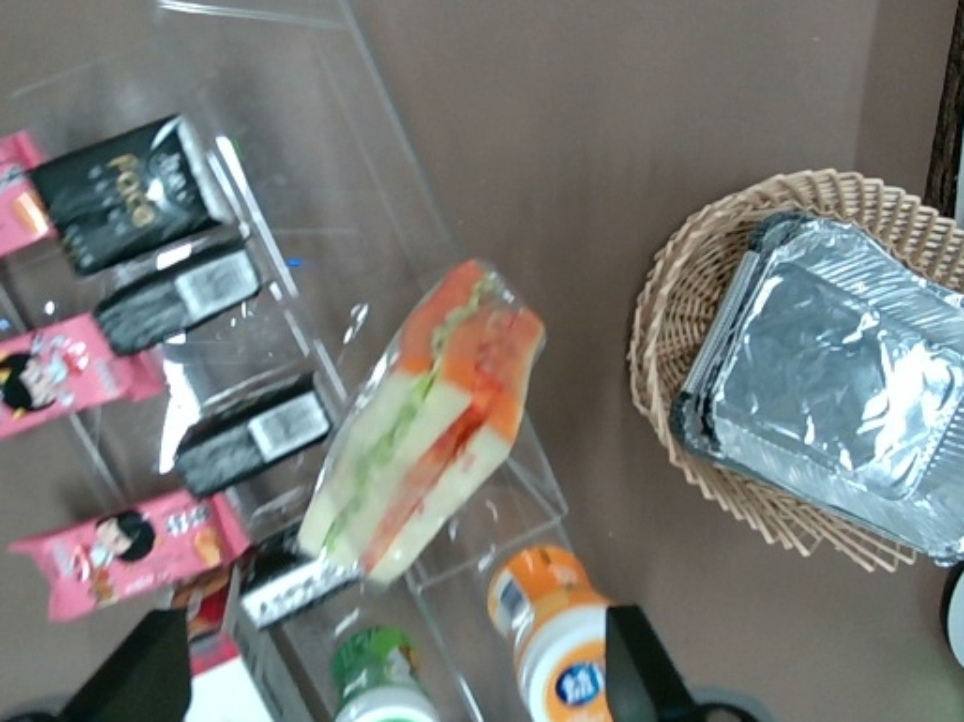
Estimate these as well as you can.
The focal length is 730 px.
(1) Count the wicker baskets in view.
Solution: One
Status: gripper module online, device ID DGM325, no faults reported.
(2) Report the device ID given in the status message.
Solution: The device ID is DGM325.
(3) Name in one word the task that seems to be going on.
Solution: Sorting
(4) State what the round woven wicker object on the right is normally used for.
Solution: Holding or carrying items
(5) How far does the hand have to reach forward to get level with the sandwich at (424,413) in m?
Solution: 0.080 m
